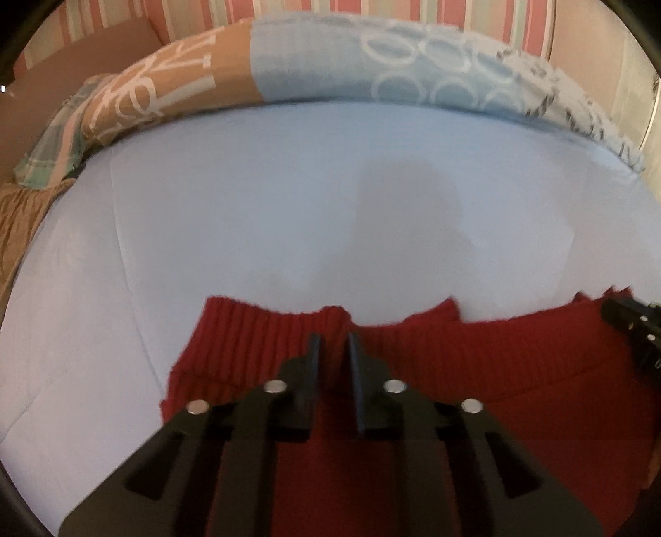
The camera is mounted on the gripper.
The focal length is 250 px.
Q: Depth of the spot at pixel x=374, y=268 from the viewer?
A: 174 millimeters.
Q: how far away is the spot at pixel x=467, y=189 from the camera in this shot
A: 218 millimeters.
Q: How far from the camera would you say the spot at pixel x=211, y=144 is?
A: 307 millimeters.
